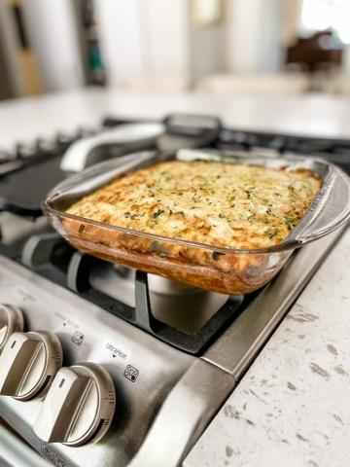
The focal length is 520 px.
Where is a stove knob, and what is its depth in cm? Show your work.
Position in the image: (77, 406)
Endpoints: (51, 442), (104, 369)
Size in pixels = sqrt((104 - 51)^2 + (442 - 369)^2) = 90 px
Real size ≈ 5.3 cm
Distance = focal length * real size / size in pixels = 520 * 5.3 / 90 = 30.6 cm
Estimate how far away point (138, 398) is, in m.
0.312
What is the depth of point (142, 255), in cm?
33.2
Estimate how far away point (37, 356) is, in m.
0.337
